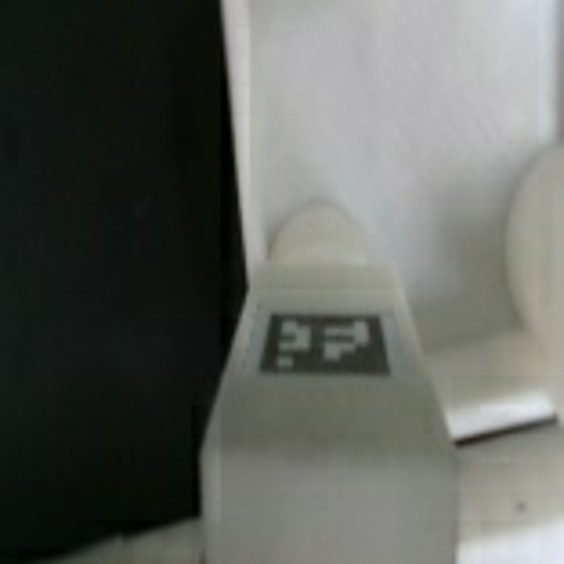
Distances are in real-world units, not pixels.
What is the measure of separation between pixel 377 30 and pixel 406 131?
0.017 meters

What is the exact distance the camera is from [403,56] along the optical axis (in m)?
0.147

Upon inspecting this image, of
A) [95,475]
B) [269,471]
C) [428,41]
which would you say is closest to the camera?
[269,471]

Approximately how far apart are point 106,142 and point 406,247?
0.082 meters

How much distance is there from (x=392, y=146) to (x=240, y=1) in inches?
1.94

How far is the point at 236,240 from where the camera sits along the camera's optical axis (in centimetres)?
15.7

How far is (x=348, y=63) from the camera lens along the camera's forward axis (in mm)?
147

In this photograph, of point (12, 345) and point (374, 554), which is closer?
point (374, 554)

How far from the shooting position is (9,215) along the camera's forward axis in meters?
0.156

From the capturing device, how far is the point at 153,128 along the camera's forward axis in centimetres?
15.3

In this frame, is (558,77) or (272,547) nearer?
(272,547)

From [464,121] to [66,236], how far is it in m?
0.108

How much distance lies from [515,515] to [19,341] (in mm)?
135

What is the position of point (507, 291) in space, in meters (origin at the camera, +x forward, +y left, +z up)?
(0.156, -0.062, -0.001)

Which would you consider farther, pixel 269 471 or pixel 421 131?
pixel 421 131

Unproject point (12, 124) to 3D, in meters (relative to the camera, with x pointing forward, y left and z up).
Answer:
(0.153, 0.071, 0.023)

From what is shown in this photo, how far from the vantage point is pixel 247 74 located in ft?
0.409

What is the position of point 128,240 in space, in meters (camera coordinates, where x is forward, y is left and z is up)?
(0.157, 0.042, 0.006)

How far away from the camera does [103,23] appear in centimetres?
14.9

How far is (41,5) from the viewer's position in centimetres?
14.8

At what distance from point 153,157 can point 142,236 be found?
13 millimetres

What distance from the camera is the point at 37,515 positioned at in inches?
6.67

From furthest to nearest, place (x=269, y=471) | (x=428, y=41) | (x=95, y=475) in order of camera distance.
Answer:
(x=95, y=475) → (x=428, y=41) → (x=269, y=471)
